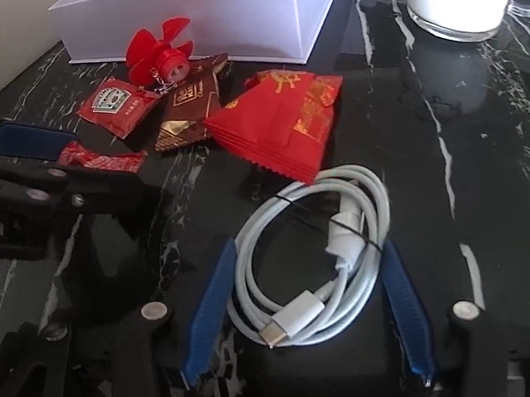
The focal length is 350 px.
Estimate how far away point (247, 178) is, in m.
0.161
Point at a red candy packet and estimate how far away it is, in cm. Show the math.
Location: (279, 125)
Edge pixels: (227, 104), (330, 132)
Span in pixels = sqrt((330 - 227)^2 + (132 - 104)^2) = 107 px
Physical span: about 4.7 cm
Depth = focal length * physical span / span in pixels = 350 * 4.7 / 107 = 15.4 cm
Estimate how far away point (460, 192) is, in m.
0.144
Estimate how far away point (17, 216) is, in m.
0.070
